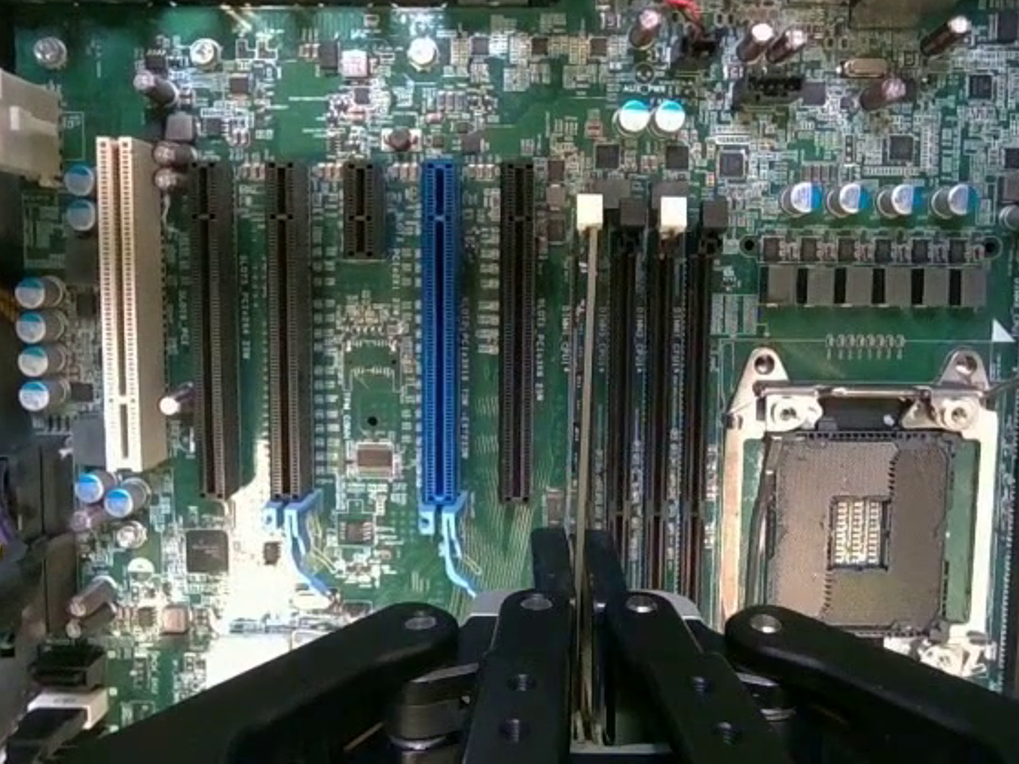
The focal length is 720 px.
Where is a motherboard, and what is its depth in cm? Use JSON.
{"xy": [391, 417], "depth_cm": 19.9}
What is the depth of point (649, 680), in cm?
8.6
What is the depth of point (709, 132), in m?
0.193
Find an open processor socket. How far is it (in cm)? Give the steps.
Pixel: (855, 516)
Endpoints: (721, 508), (995, 513)
Apparent size = √((995 - 721)² + (513 - 508)²) = 274 px
Real size ≈ 7.7 cm
Depth = focal length × real size / apparent size = 720 × 7.7 / 274 = 20.2 cm
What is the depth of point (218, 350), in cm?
18.9
